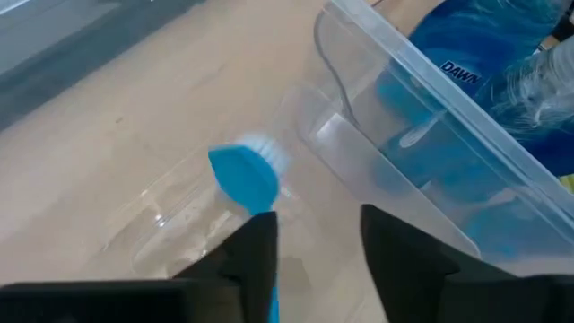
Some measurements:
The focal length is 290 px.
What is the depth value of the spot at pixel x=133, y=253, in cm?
19.7
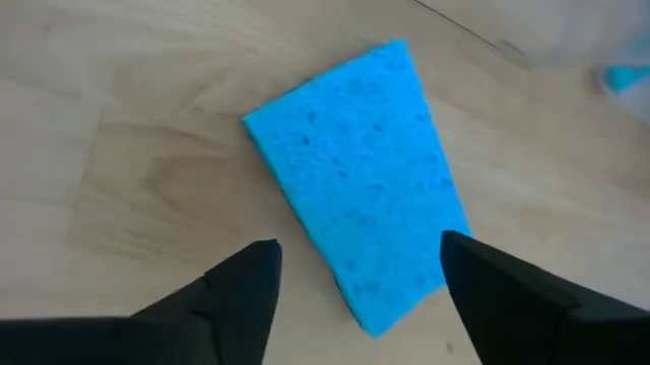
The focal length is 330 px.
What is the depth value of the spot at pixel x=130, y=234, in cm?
11.7
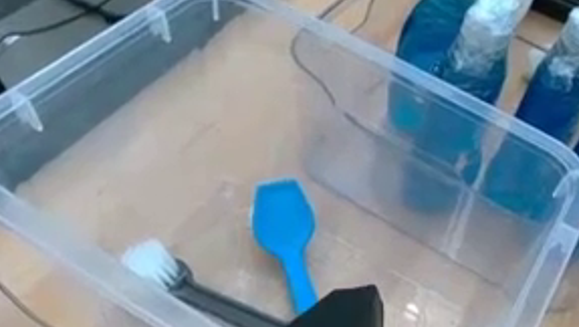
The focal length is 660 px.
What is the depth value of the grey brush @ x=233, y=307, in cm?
40.0
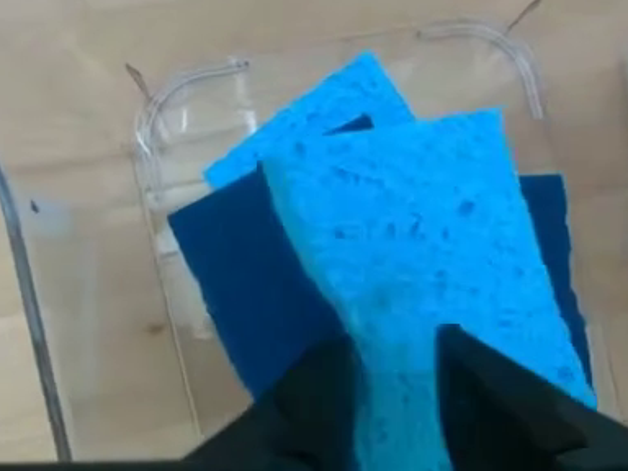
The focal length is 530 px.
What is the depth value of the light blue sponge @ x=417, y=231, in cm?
11.2
